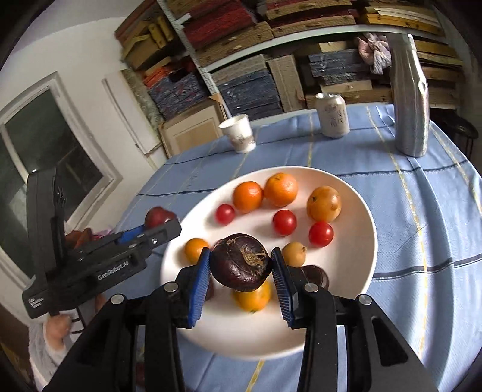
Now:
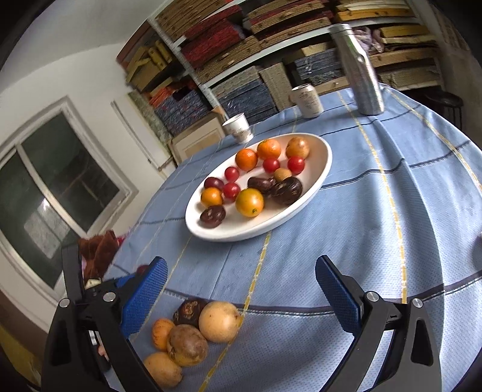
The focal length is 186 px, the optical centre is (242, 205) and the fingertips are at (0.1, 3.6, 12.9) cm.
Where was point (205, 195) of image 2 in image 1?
[189, 247]
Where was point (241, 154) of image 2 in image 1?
[241, 191]
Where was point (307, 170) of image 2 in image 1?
[335, 241]
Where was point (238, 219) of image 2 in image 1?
[228, 305]
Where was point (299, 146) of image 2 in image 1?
[331, 205]
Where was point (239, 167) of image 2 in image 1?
[236, 207]
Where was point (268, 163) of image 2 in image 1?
[281, 220]
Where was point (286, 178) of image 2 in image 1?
[306, 265]
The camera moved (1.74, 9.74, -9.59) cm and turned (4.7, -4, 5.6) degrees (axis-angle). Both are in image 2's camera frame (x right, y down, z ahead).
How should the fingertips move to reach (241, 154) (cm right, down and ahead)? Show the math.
Same point in image 1: (241, 191)
Lens distortion: small
Corrected for the turn = (241, 191) rotated by (-4.7, 4, -5.6) degrees = (253, 206)
Disparity in y = 206 - 154 = 52 px
Pixels from centre = 206 - 205 = 1 px
Depth = (focal length * move down - pixels from centre * move ahead) / disparity = (186 * 9.74 - 1 * (-9.59)) / 52 = (1811.64 - (-9.59)) / 52 = 1821.23 / 52 = 35.0 cm
Right of the camera ≈ -0.2 cm
Down from the camera ≈ -9.8 cm
From the fingertips = (right, down, depth) - fingertips = (-0.2, -9.8, 35.0) - (0.1, 3.6, 12.9) = (-0.3, -13.4, 22.1) cm
Is that point where the fingertips would close? no
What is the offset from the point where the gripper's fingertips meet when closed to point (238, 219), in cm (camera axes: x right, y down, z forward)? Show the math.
Same point in image 1: (228, 305)
Lens distortion: significant, but it mostly cancels in the depth
Corrected for the turn = (228, 305) rotated by (-4.7, 4, -5.6) degrees = (252, 326)
Disparity in y = 326 - 219 = 107 px
Pixels from centre = 326 - 205 = 121 px
Depth = (focal length * move down - pixels from centre * move ahead) / disparity = (186 * 9.74 - 121 * (-9.59)) / 107 = (1811.64 - (-1160.39)) / 107 = 2972.03 / 107 = 27.8 cm
Right of the camera = (x - centre x) * depth / focal length = (238 - 242) * 27.8 / 186 = -0.6 cm
Down from the camera = (y - centre y) * depth / focal length = (219 - 205) * 27.8 / 186 = 2.1 cm
From the fingertips = (right, down, depth) - fingertips = (-0.6, 2.1, 27.8) - (0.1, 3.6, 12.9) = (-0.7, -1.5, 14.9) cm
Is that point where the fingertips would close? no
